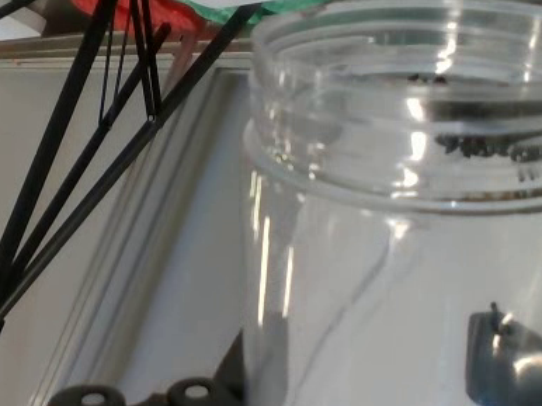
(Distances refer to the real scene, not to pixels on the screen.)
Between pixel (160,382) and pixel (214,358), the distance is 10.4 cm.
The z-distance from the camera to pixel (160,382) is 104.5 cm.
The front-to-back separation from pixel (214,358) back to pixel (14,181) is 85.9 cm.
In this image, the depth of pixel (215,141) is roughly 116.3 cm.
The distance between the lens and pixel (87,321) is 113.0 cm.
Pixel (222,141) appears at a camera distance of 115.0 cm.
